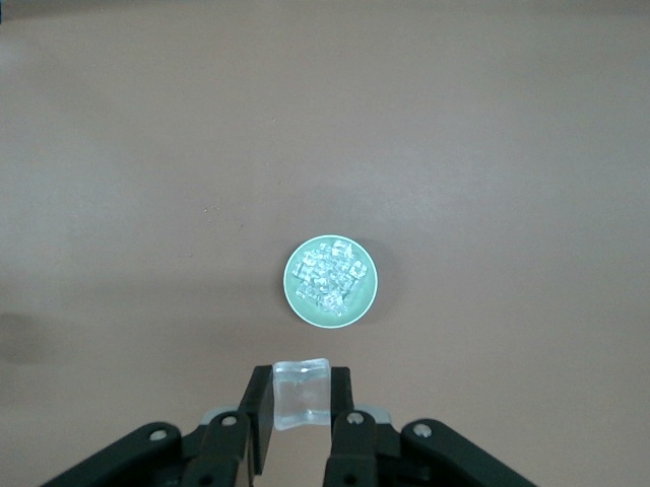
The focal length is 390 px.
Comparing the surface at (253, 181) with the ice cube @ (301, 393), the nearer to the camera is the ice cube @ (301, 393).
Comparing the surface at (619, 54) with the surface at (467, 454), the nearer to the camera is the surface at (467, 454).
The surface at (521, 150) sits 59.8 cm from the camera.
Relative to the camera, the surface at (349, 20) sits at a depth of 59.8 cm.
The surface at (252, 58) is at a depth of 60.6 cm.
